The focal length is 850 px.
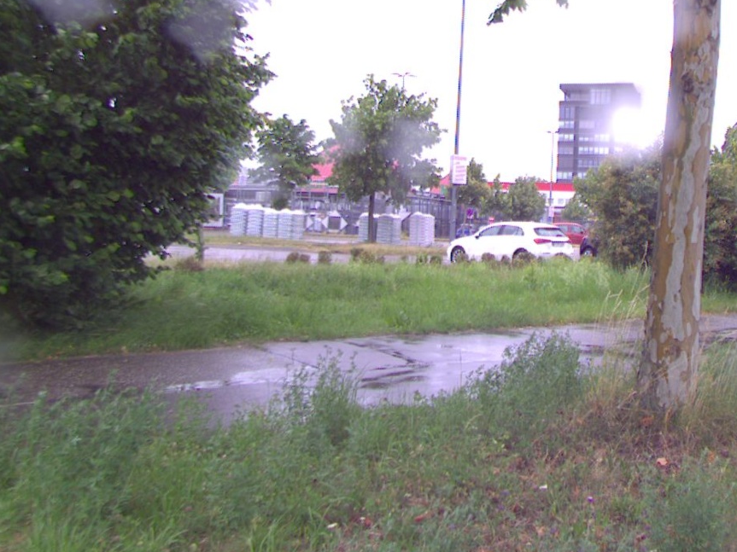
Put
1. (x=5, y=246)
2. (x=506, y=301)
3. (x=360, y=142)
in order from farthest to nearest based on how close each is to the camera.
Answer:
(x=360, y=142) > (x=506, y=301) > (x=5, y=246)

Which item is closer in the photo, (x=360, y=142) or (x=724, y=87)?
(x=724, y=87)

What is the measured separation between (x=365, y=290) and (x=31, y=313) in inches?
264

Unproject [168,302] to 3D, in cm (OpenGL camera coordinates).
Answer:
(-261, -32, -1186)

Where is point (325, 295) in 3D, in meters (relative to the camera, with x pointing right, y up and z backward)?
(-0.67, -0.31, -14.55)

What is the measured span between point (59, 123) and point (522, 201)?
234 ft

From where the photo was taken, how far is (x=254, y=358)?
8.92 m

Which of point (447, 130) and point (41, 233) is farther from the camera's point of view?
point (447, 130)

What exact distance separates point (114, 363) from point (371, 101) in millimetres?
29370

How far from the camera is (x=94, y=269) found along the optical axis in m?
9.23

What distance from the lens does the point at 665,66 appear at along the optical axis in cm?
477

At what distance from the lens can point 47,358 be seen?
868 centimetres

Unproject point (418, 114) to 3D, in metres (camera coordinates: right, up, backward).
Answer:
(2.27, 6.82, -36.95)

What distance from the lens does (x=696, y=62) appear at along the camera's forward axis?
4.69 metres

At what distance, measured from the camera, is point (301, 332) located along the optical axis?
424 inches

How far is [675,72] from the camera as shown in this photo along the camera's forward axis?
4762 mm

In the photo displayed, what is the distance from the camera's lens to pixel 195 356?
9.05 meters

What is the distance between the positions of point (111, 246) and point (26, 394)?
2.06 m

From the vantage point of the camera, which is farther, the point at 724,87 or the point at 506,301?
the point at 506,301

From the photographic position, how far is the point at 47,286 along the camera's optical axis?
8758mm

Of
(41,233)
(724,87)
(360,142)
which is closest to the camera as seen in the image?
(724,87)

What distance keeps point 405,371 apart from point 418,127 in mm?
29622

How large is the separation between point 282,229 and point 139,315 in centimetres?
3085
